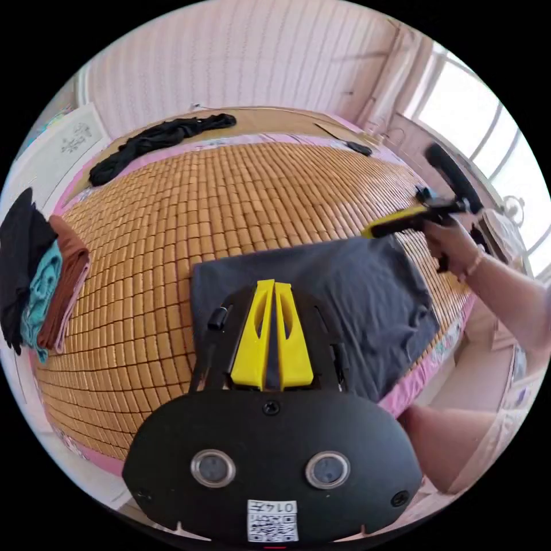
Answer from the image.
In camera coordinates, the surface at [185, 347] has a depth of 8.4 inches.
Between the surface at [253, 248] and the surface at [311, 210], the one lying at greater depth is the surface at [311, 210].
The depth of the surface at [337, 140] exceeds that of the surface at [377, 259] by 13.9 inches.
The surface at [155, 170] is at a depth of 15.2 inches.
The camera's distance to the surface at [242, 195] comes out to 14.3 inches.
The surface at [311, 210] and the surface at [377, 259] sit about 7.9 inches from each other.
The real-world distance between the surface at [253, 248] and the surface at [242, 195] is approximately 6.4 inches.
